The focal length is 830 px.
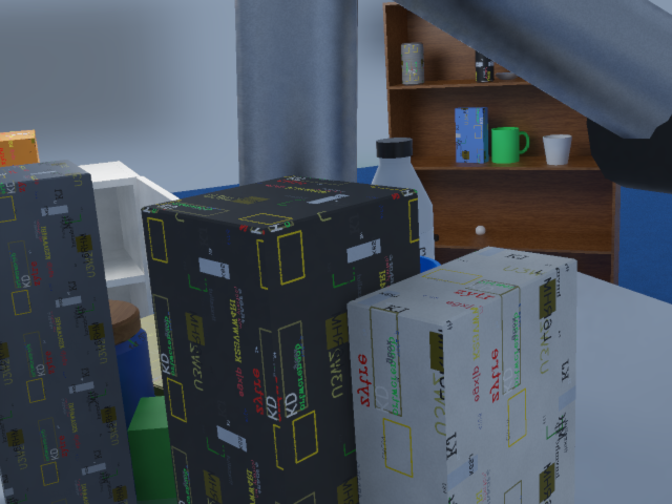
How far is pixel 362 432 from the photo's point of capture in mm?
285

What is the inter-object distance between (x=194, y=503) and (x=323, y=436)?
0.070 metres

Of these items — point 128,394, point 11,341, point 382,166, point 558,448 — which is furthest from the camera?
point 382,166

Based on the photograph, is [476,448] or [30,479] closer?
[476,448]

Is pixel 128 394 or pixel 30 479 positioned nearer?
pixel 30 479

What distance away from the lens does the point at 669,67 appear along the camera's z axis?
364 millimetres

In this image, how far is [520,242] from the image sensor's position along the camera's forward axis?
2.513 m

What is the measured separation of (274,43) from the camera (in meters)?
0.373

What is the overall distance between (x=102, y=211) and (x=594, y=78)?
1.710 m

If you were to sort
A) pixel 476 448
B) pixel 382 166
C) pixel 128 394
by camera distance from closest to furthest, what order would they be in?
1. pixel 476 448
2. pixel 128 394
3. pixel 382 166

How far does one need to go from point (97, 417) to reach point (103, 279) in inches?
3.19

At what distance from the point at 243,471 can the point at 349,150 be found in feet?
0.560

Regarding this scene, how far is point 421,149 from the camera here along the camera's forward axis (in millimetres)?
2693

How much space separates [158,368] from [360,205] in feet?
1.401

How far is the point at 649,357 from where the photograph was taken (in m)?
0.683

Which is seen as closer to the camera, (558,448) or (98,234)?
(558,448)

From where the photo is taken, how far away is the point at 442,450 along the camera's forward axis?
261 mm

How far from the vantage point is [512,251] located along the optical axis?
0.323 meters

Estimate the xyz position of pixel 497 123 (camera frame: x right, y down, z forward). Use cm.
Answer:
(50.1, -40.0, 257.8)

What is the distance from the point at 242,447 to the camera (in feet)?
0.928

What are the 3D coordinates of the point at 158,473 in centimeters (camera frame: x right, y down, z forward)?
(-11.0, 13.7, 51.3)

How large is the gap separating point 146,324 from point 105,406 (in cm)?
29.3

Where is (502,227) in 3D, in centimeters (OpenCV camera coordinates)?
(53.3, -7.9, 265.7)
